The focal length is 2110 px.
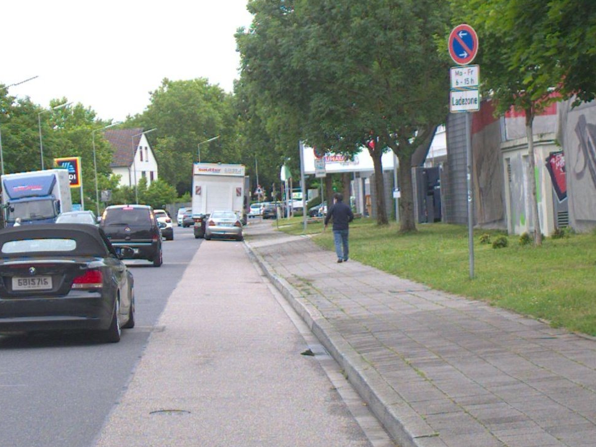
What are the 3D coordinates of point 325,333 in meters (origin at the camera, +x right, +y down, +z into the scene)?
(0.33, 1.31, 25.45)

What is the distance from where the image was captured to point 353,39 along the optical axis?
65358mm

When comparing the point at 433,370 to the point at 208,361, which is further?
the point at 208,361

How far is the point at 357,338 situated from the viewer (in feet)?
72.0

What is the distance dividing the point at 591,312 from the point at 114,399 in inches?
272

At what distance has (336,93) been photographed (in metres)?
62.9

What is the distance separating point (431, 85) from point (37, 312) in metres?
40.6

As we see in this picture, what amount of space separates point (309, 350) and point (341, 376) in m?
3.39

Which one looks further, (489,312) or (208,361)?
(489,312)

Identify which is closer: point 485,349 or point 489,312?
point 485,349

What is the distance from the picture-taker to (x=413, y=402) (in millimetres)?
14737

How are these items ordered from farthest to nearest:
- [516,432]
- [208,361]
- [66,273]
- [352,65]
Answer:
[352,65]
[66,273]
[208,361]
[516,432]

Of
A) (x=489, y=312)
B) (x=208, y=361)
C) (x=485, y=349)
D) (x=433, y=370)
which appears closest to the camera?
(x=433, y=370)

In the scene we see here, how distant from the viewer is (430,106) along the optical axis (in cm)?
6313

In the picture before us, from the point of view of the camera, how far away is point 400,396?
1550 cm

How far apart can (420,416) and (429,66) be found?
48.6 m

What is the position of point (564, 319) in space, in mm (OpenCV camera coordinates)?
(2739, 979, 21954)

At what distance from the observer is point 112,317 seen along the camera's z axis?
74.4ft

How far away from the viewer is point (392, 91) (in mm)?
62022

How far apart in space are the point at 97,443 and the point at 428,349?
6563 mm

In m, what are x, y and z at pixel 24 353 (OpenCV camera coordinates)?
(-2.87, 1.36, 22.02)

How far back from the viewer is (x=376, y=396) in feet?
55.8

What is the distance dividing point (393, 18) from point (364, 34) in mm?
951
